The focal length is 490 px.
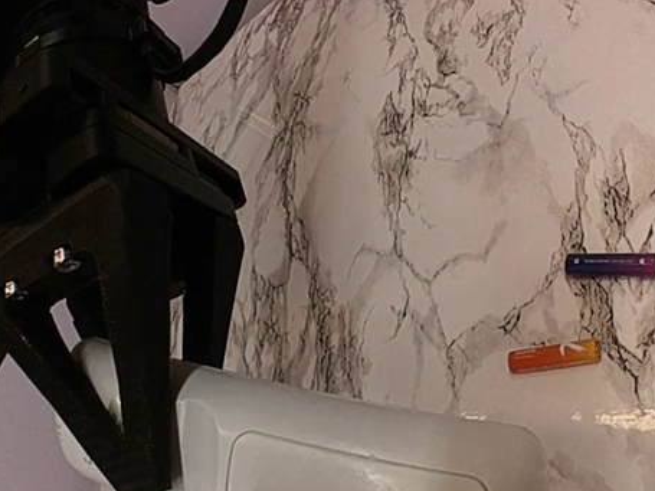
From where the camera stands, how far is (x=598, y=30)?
0.231 meters

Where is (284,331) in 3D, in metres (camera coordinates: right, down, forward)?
(-0.032, 0.063, 0.353)

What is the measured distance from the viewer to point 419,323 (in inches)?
10.40

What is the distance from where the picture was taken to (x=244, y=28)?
0.655m

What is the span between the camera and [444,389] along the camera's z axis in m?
0.238

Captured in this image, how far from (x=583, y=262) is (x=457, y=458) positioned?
0.139 meters

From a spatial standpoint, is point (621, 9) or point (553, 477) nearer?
point (553, 477)

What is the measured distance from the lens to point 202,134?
62.2cm

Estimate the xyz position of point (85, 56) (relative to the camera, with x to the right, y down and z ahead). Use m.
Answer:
(-0.072, -0.057, 0.126)

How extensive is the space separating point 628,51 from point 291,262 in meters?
0.274

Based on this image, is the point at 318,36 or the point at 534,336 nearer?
the point at 534,336

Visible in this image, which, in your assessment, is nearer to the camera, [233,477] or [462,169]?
[233,477]

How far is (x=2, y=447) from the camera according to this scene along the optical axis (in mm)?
513

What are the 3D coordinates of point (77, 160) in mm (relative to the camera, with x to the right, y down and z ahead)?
(-57, -20, 101)

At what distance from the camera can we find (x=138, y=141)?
0.370ft

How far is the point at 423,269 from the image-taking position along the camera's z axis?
0.274 meters

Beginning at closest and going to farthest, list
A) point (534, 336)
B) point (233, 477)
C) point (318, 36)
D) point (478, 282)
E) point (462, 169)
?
point (233, 477) < point (534, 336) < point (478, 282) < point (462, 169) < point (318, 36)

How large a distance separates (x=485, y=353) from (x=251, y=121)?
38.1 cm

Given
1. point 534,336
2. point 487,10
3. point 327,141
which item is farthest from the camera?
point 327,141

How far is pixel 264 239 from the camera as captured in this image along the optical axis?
415 millimetres

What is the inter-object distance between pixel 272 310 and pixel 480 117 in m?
0.207

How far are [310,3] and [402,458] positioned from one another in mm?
536

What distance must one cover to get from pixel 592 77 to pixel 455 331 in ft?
0.520
